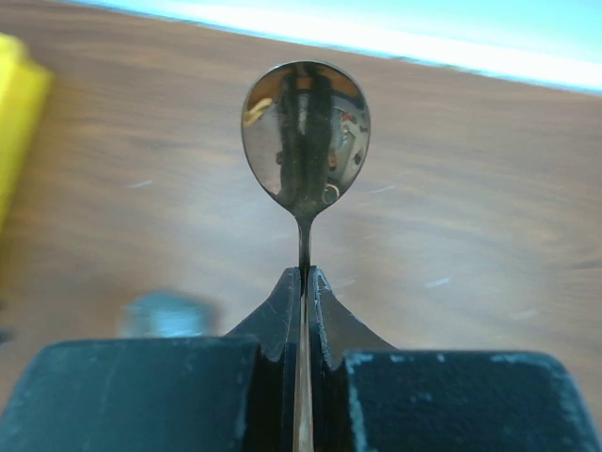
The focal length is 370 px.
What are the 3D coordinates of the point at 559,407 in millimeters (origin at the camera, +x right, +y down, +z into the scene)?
(21, 15, 30)

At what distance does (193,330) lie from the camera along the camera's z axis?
389 millimetres

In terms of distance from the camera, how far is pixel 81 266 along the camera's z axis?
1.494 ft

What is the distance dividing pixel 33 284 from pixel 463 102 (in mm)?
559

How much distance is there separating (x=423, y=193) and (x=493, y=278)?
109 mm

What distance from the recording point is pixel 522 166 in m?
0.372

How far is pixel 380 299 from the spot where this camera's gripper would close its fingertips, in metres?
0.254

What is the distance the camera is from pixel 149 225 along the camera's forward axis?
0.442 metres

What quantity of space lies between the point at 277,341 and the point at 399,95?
0.380m

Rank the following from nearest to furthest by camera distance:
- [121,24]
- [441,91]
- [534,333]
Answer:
1. [534,333]
2. [441,91]
3. [121,24]

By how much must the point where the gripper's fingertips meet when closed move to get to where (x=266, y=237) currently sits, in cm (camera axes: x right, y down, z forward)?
(-4.5, -1.1, 26.5)

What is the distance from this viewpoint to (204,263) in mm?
425

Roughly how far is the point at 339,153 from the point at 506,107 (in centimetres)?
33.9

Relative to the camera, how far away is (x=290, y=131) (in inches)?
4.49

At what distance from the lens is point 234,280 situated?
417 mm

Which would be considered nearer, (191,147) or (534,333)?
(534,333)

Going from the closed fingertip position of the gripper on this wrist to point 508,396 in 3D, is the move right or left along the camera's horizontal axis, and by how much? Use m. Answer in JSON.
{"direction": "right", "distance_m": 0.018}

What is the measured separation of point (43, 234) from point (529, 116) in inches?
23.08

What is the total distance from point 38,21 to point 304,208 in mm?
592

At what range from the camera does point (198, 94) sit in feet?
1.460

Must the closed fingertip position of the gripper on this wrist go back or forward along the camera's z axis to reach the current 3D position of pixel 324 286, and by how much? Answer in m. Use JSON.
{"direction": "back", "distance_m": 0.028}

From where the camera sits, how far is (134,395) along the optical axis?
0.102ft

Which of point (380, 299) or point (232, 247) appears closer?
point (380, 299)

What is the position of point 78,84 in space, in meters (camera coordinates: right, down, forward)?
(-0.302, -0.193, 0.479)

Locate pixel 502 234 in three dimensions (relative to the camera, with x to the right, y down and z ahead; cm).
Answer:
(19.5, 0.2, 37.0)

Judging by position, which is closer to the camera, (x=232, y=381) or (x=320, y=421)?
(x=232, y=381)

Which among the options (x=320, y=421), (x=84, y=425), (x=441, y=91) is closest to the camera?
(x=84, y=425)
